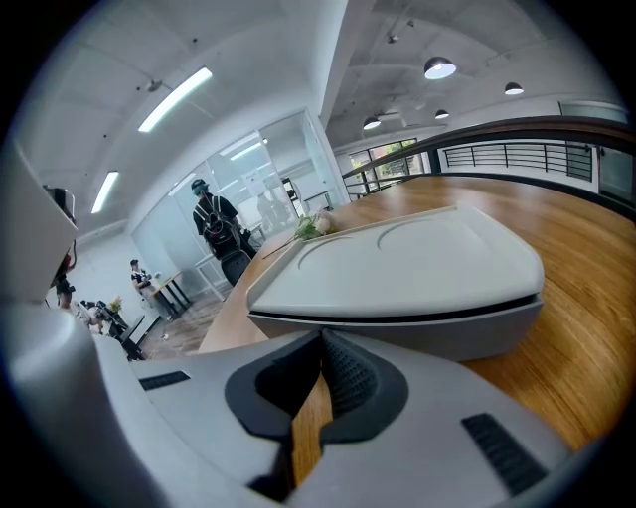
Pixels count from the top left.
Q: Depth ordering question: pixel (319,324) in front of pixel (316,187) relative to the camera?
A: yes
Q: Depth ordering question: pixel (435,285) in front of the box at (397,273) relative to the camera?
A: yes
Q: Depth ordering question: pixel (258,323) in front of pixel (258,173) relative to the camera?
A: yes
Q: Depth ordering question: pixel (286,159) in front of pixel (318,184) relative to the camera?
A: yes
